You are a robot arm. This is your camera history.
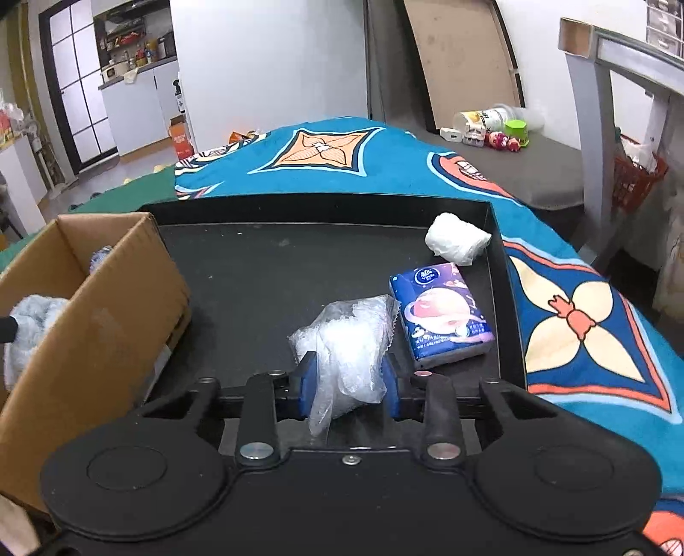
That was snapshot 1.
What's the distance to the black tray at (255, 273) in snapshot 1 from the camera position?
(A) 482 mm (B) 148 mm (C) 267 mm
C
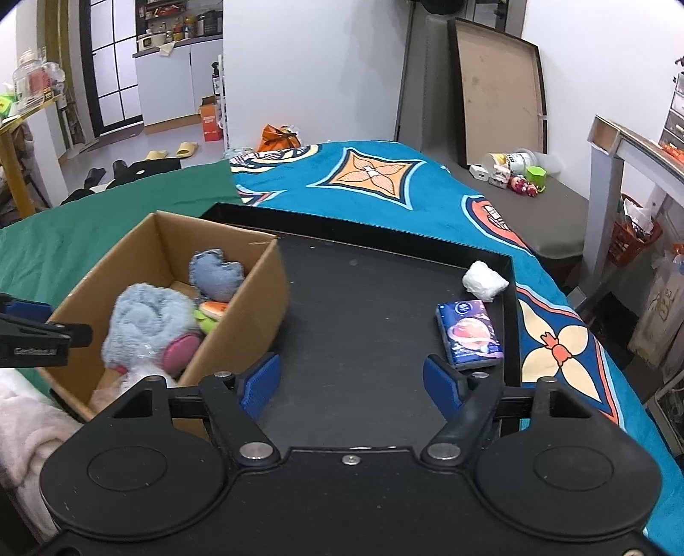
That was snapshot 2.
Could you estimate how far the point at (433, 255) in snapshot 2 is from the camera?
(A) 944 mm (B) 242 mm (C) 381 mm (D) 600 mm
C
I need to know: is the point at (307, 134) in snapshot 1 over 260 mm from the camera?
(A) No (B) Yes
B
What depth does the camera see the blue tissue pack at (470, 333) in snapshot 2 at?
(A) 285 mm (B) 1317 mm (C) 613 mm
A
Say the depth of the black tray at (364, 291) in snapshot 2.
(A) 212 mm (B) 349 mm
B
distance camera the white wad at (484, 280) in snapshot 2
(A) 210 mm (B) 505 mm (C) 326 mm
C
